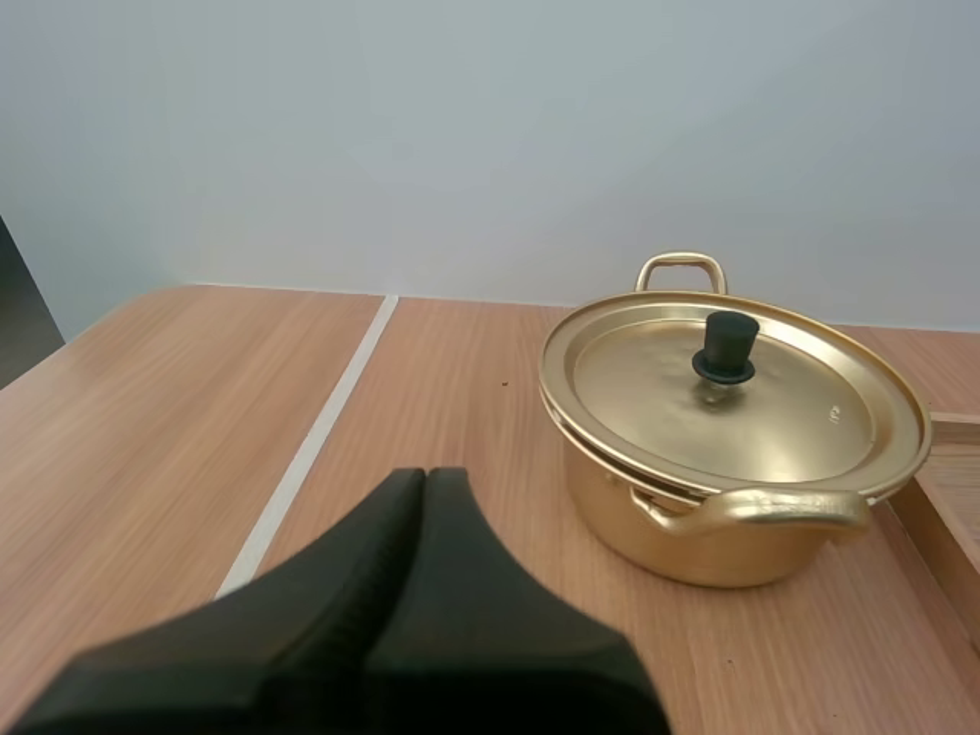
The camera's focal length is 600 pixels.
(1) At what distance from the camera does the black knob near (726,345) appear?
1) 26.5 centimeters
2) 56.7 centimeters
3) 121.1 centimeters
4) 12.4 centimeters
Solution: 1
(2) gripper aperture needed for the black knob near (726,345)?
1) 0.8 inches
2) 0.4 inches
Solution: 1
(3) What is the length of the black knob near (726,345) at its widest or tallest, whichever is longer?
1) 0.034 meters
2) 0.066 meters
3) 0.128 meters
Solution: 1
